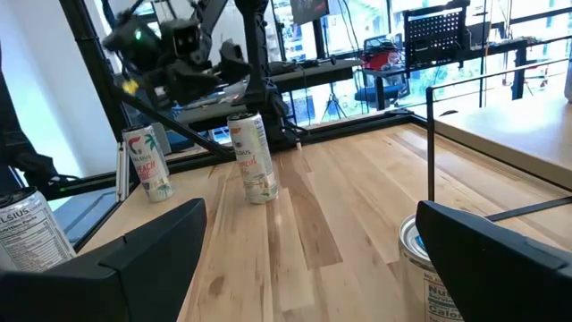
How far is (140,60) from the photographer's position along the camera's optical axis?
1.504 feet

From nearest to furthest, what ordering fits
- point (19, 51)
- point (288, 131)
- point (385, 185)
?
point (385, 185), point (288, 131), point (19, 51)

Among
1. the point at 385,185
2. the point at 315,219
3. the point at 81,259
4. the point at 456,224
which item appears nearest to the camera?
the point at 81,259

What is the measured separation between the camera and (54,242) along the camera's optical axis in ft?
0.994

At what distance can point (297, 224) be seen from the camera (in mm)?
434

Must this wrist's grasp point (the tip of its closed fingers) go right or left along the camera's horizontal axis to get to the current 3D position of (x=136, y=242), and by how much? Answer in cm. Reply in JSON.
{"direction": "left", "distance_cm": 4.8}

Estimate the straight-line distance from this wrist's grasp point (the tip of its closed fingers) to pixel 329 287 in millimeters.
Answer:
235

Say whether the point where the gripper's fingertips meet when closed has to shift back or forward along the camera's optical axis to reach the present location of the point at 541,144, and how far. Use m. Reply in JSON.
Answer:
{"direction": "forward", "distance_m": 0.098}

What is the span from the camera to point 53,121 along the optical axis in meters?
2.893

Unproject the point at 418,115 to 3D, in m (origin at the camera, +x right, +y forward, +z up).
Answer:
(0.342, 0.778, 0.121)

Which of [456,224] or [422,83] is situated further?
[422,83]

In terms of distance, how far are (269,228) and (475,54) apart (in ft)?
8.657

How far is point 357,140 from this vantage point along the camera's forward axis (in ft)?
2.408

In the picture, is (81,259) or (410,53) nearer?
(81,259)

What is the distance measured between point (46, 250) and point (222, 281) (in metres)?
0.185

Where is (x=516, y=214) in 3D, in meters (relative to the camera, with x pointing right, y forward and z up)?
(0.283, 0.361, -0.067)

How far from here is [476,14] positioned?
233.0cm

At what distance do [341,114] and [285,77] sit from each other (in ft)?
7.913

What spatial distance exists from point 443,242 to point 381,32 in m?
3.758

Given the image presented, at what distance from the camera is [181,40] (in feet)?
1.444

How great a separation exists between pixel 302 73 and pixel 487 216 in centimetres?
92.4

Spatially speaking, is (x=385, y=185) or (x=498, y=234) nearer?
(x=498, y=234)

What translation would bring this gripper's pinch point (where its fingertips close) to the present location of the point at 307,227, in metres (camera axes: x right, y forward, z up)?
(0.012, 0.313, -0.079)

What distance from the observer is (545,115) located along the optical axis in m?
0.255

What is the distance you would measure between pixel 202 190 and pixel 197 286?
0.974 ft

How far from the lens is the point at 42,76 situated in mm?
2870

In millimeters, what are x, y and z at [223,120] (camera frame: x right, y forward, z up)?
(-270, 1156, 162)
